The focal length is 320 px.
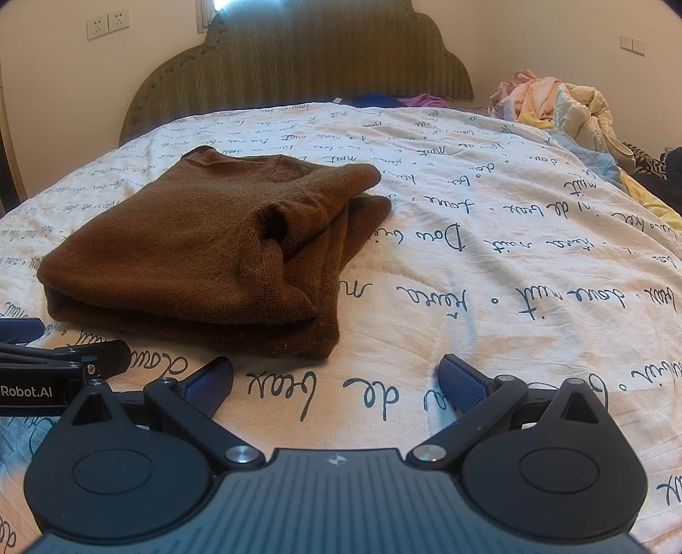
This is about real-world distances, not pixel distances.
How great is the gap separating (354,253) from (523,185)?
0.213 m

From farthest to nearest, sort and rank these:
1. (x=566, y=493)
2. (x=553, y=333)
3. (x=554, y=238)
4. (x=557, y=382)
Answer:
(x=554, y=238), (x=553, y=333), (x=557, y=382), (x=566, y=493)

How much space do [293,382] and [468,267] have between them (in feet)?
0.434

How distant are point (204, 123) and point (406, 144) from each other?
0.485 meters

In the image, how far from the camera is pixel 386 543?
0.116 feet

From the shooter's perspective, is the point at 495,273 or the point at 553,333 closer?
the point at 553,333

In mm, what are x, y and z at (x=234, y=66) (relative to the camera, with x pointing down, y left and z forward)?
(-869, 410, 981)

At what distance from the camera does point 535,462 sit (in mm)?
47

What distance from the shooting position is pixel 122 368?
5.03 inches

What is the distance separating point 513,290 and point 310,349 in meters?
0.125

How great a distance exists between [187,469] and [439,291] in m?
0.163

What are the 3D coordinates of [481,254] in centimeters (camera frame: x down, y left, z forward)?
(-2.2, -9.5, 19.6)

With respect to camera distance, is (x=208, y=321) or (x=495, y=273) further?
(x=495, y=273)

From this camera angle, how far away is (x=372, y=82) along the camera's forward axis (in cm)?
137.4

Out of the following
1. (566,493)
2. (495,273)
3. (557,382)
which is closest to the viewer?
(566,493)

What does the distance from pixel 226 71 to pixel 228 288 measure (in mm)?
1253

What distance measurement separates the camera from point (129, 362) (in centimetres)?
14.1

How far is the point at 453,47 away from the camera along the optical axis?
1.553 metres

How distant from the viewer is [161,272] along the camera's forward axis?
150 mm

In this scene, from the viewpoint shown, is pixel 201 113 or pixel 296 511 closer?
pixel 296 511

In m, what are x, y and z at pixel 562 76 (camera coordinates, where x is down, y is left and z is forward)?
(-1.251, -1.327, 1.219)

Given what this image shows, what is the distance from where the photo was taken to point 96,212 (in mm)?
303

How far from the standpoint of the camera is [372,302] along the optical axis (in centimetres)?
17.5
